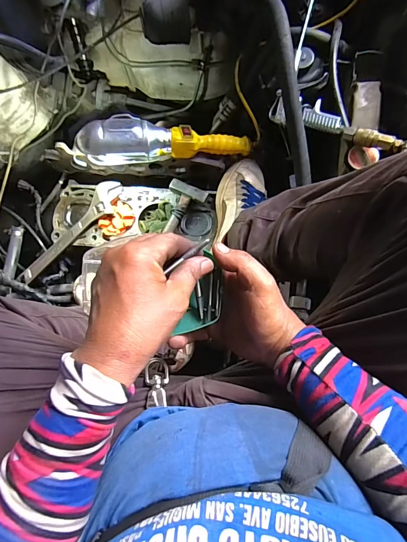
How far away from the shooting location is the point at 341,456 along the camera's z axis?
0.904 feet

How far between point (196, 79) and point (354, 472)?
0.813 meters

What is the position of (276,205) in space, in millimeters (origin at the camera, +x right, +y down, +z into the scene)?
(108, -97, 505)

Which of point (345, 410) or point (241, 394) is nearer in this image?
point (345, 410)

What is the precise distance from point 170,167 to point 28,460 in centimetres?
56.7

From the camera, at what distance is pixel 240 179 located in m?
0.657

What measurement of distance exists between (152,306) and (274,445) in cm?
14.2

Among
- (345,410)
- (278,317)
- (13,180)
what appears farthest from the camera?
(13,180)

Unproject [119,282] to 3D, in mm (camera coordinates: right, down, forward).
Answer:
(-62, 8, 252)

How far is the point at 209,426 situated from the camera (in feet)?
0.942

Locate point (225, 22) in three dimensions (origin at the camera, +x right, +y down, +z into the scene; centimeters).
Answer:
(3.8, -43.3, 59.4)

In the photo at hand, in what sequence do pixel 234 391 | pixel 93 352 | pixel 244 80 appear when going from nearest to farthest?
pixel 93 352 → pixel 234 391 → pixel 244 80

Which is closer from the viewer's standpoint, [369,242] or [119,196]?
[369,242]

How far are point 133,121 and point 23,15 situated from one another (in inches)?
11.41

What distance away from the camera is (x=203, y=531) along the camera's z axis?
0.202 m

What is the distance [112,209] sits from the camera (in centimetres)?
71.0

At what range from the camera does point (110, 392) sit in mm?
240

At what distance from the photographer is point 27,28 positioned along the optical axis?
63.4 centimetres

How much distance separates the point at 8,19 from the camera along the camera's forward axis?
2.001 ft

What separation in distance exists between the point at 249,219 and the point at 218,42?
1.444 feet

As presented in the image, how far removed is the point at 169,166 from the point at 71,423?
549 mm

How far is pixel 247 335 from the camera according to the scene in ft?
1.073

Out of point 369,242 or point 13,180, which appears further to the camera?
point 13,180
